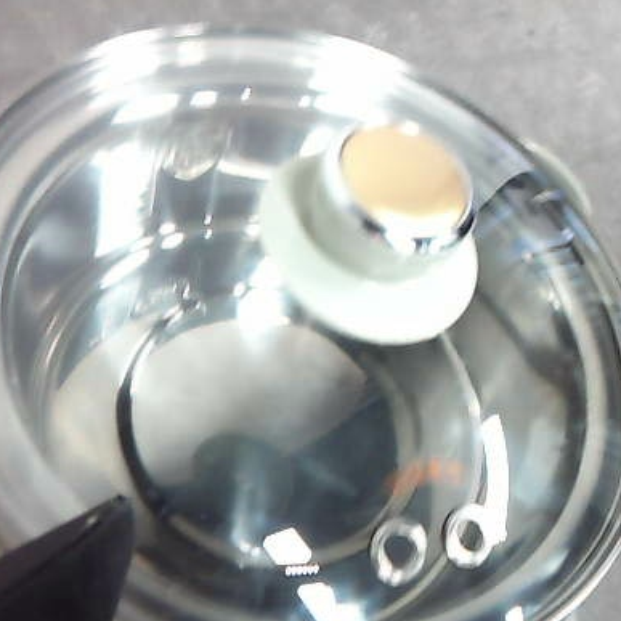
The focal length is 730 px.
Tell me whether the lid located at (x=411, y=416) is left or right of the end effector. Right.
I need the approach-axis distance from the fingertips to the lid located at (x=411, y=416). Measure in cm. 20.8cm.
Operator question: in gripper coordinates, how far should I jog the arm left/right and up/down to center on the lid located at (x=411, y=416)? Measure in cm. 1.6cm to the right, then 7.4cm down.
